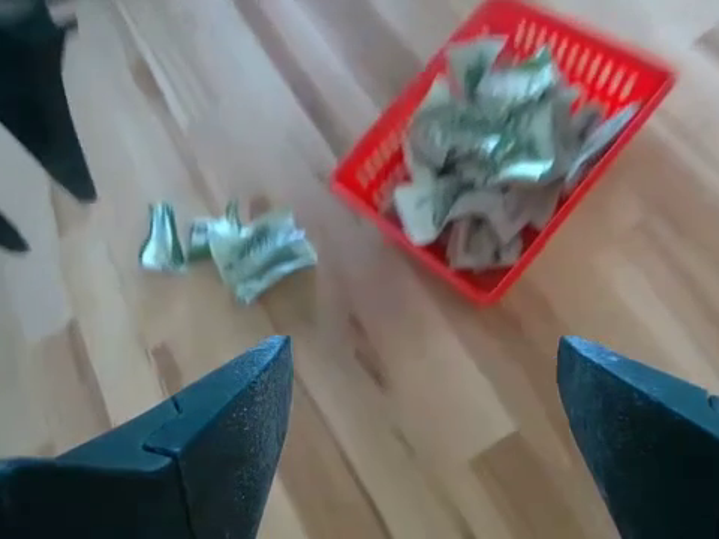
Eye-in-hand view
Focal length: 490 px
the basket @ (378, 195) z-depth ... 0.297 m
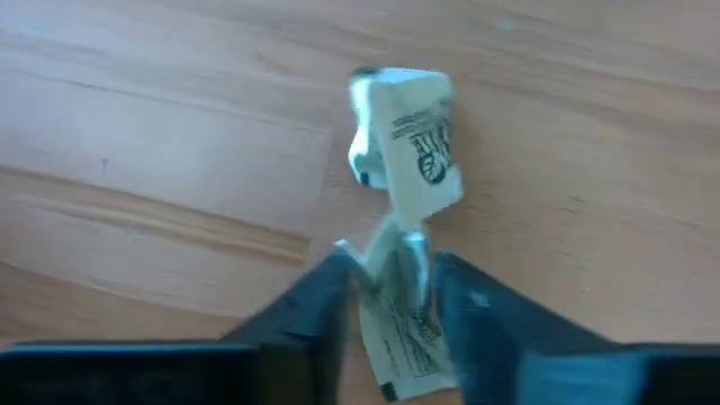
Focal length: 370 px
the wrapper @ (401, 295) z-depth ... 0.094 m
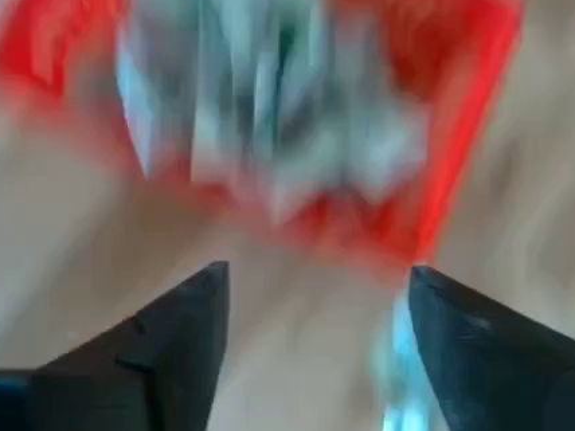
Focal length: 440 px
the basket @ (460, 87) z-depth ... 0.169 m
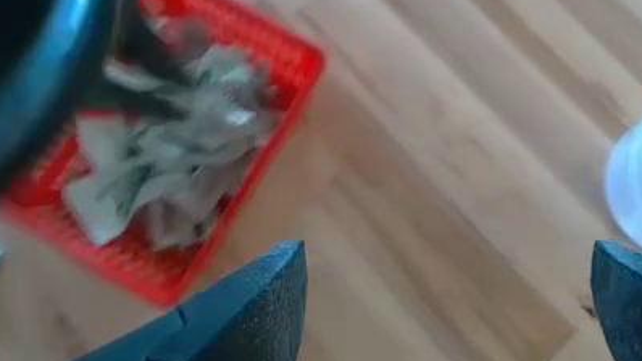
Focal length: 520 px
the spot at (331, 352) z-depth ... 0.313 m
